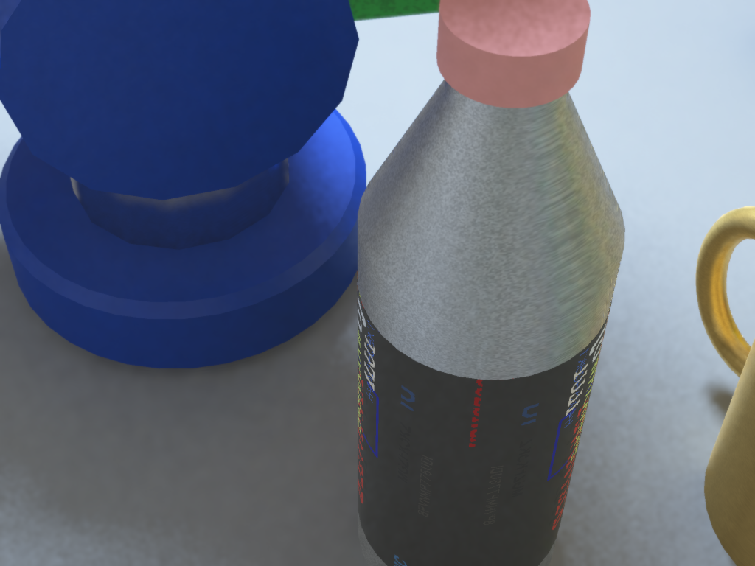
Prompt: The spot at column 102, row 218 or the spot at column 372, row 533, which one's closer?
Response: spot at column 372, row 533

Prompt: what is distance between the spot at column 467, row 532 and the bottle at column 483, row 296
Measure in centimetres. Leave out the unit.
Response: 9.6

Prompt: The bottle at column 483, row 296 closer than the spot at column 259, row 79? (Y/N)
Response: Y.

Prompt: depth from camera for the spot at column 467, row 532
Measure in centimetres. Leave out the unit.
Response: 34.7

Prompt: What's the depth of the spot at column 381, row 435 in this frame? Measure in centimetres. Leave out the unit.
Response: 33.3

